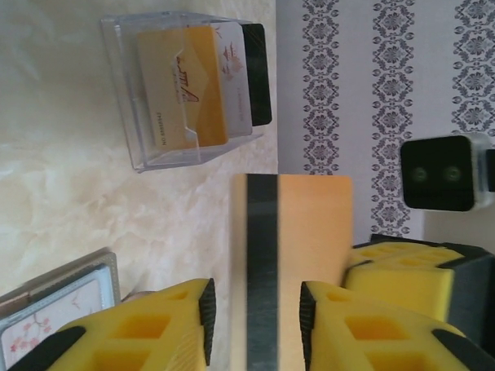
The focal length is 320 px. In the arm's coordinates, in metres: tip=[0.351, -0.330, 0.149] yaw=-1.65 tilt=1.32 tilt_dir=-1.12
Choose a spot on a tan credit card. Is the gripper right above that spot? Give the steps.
Tan credit card: at (178, 57)
Where the gripper would land: (242, 293)
Offset right in the picture ~ 0.103 m (measured in the arm's xy plane; from this camera angle, the point appears left of the landing spot)
Offset up in the picture ~ 0.127 m
Picture right, in the arm's axes = (cos(yaw), sin(yaw)) = (cos(-1.65), sin(-1.65)) = (-0.079, -0.997)
Picture up, in the arm's axes = (-sin(yaw), cos(yaw)) = (0.997, -0.079)
Move = offset right * picture right + offset up * picture up = 0.103 * (-0.079, -0.997) + 0.127 * (0.997, -0.079) = (0.118, -0.113) m
New position = tip + move = (0.351, -0.330) + (0.118, -0.113) = (0.469, -0.443) m
Distance to move = sqrt(0.118**2 + (-0.113)**2) = 0.163 m
Lined up (within 0.02 m)? 0.163 >= 0.02, so no
